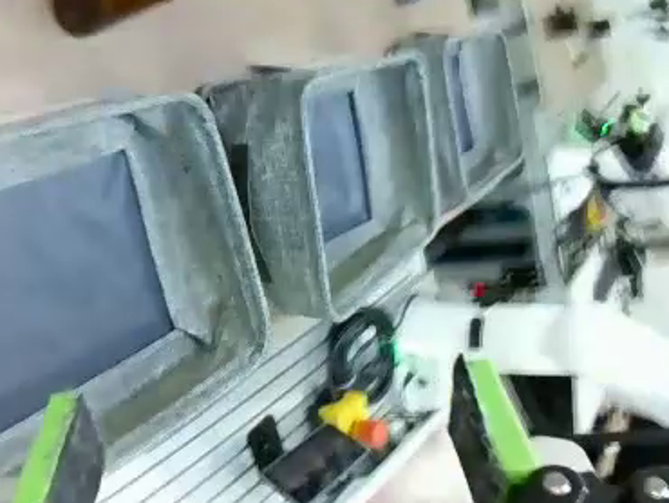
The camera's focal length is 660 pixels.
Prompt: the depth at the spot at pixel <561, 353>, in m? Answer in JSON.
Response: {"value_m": 0.946}

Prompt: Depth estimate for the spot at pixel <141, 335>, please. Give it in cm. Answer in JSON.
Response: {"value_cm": 50.3}

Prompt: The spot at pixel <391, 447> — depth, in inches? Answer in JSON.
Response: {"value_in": 43.8}

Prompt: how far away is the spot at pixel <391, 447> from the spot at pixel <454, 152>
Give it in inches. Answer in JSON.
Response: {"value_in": 21.4}

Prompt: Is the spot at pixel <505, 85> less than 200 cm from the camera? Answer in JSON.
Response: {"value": true}

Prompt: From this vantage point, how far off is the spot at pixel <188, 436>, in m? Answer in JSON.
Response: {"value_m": 0.737}

